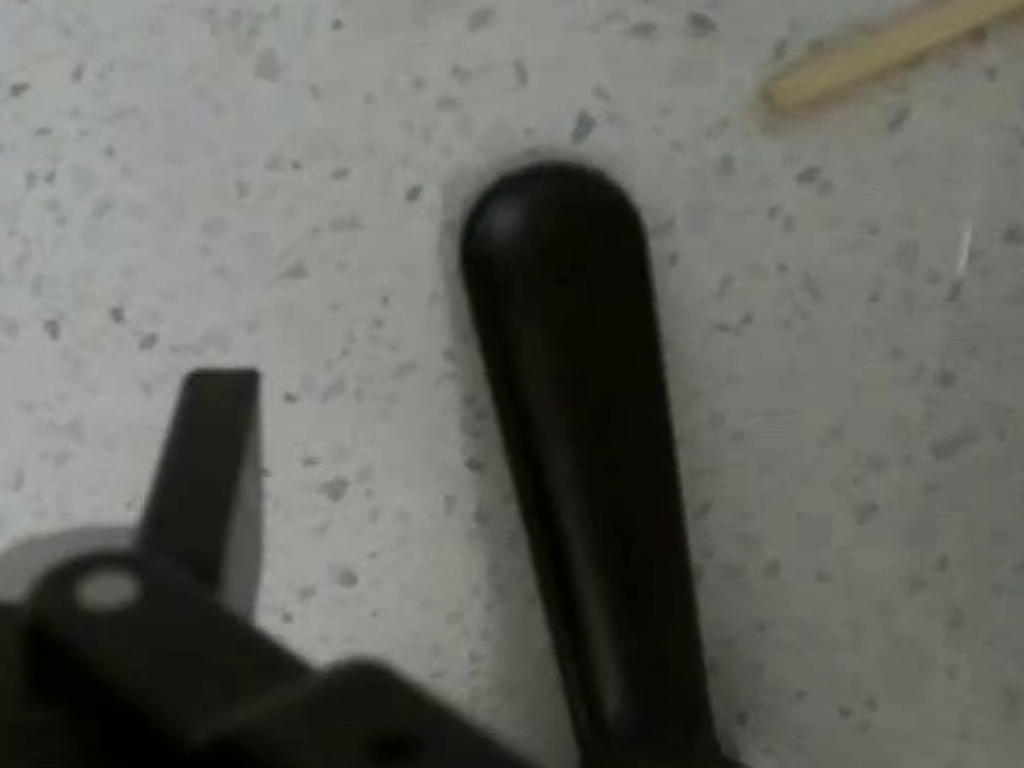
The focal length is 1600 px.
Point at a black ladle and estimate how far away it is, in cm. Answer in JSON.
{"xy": [600, 469], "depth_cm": 21.5}
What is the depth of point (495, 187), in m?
0.210
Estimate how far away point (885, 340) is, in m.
0.221
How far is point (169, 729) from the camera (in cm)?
9.8
